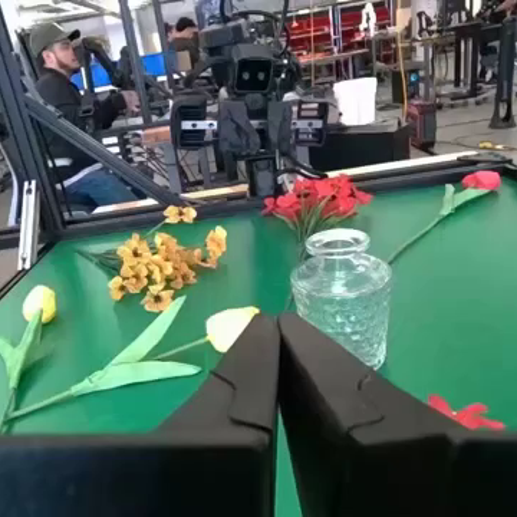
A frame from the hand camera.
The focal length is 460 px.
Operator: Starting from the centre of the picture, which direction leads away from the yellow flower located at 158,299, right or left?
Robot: Right
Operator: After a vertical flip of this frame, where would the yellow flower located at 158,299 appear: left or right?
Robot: Left
